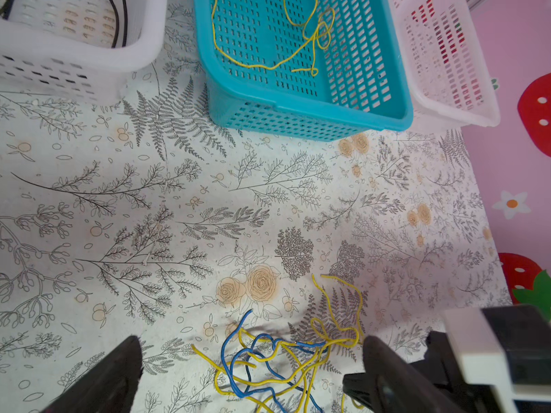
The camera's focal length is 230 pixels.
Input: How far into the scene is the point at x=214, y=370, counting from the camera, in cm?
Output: ~21.9 cm.
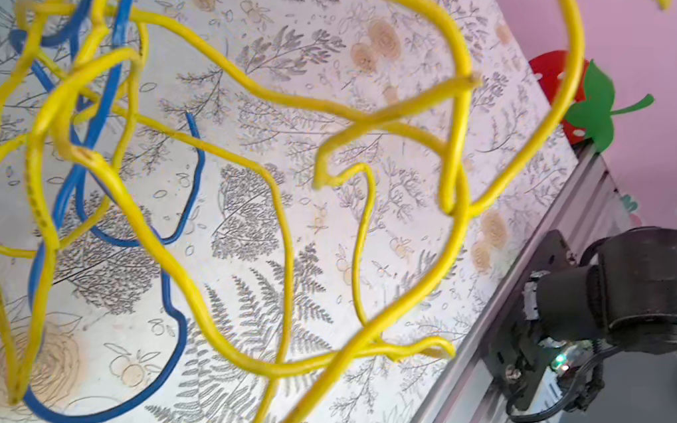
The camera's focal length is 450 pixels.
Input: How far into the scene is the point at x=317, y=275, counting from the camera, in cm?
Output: ~30.8 cm.
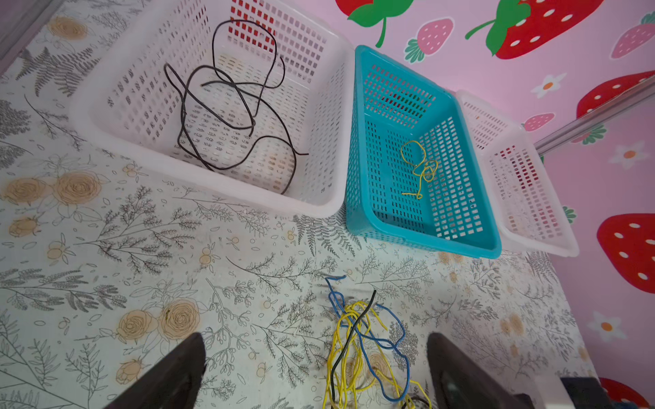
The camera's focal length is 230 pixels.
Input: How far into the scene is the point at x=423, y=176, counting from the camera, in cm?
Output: ~50.5 cm.
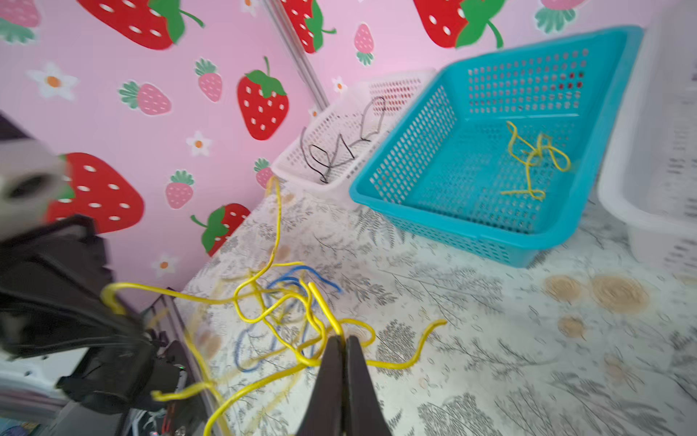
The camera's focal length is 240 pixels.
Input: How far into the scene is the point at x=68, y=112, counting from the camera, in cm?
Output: ~48.7 cm.
